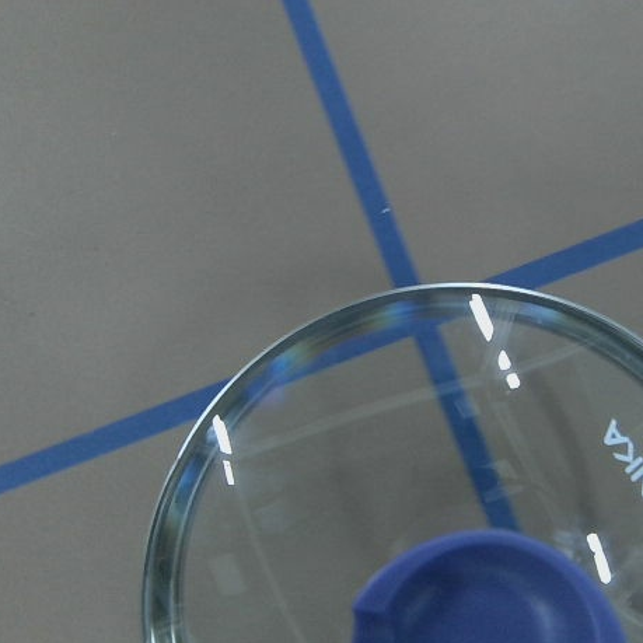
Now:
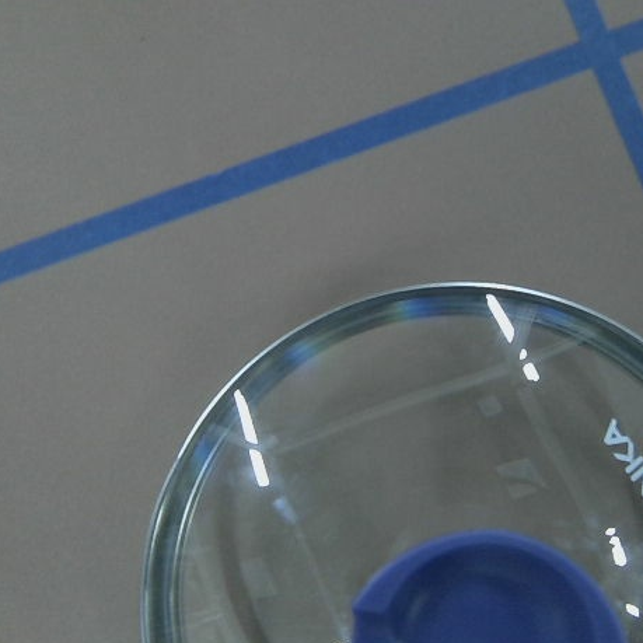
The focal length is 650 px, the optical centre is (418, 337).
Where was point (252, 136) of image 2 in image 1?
[121, 398]
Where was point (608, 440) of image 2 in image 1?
moved
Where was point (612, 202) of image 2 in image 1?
[436, 458]
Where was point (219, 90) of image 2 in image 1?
[94, 357]
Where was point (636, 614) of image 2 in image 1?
out of view
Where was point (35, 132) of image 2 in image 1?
out of view
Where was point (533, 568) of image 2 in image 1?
moved
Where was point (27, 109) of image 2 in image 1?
out of view
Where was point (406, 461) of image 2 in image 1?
out of view
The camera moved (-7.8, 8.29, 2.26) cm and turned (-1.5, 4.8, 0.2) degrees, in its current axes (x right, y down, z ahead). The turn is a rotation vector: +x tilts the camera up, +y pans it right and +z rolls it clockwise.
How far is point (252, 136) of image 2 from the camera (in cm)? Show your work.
Same point in image 1: (121, 398)
Lens distortion: small
Without the rotation = (121, 398) rotated by (1.5, -4.8, -0.2) degrees = (53, 384)
Shift in y = 384 - 136 = 248 px
Pixels from centre = 384 - 337 = 47 px
Depth = (focal length * move down - pixels from centre * move ahead) / shift = (650 * 8.29 - 47 * 2.26) / 248 = (5388.5 - 106.22) / 248 = 5282.28 / 248 = 21.3 cm
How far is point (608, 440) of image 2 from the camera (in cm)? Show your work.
Same point in image 1: it moved, so can't triangulate
Estimated depth ~ 20.0 cm
